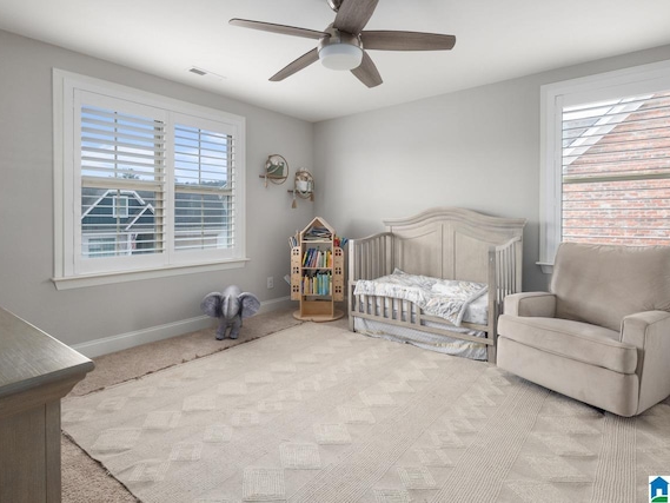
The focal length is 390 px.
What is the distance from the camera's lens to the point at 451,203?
387 centimetres

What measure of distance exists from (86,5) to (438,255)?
3283 millimetres

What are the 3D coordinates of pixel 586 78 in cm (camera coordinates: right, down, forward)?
(202, -139, 305)

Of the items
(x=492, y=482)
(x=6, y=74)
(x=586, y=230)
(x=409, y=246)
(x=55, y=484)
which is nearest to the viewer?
(x=55, y=484)

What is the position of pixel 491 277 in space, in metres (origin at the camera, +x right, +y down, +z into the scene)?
(1.13, 0.19, 2.77)

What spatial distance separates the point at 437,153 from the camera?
3.96 m

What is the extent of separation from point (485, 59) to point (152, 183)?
2948mm

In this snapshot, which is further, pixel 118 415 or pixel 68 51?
pixel 68 51

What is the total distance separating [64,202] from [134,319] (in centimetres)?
108

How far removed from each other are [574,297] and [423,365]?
1.14 m

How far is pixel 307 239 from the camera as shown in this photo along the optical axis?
423cm

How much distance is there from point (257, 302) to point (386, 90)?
2374 millimetres

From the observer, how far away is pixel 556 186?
3.22m

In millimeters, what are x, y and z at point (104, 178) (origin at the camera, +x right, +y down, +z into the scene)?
(-1818, -576, 3083)

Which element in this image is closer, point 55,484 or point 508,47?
point 55,484

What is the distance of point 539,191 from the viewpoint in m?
3.32

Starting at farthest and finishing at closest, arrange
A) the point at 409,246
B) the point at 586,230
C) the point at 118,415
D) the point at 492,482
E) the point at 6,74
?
the point at 409,246 → the point at 586,230 → the point at 6,74 → the point at 118,415 → the point at 492,482

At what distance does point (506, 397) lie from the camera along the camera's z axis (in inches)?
89.5

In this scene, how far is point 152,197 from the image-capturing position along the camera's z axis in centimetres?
341

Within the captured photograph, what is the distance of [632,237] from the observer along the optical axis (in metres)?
2.89

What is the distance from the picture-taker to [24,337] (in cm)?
76

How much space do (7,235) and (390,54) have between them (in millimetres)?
2996
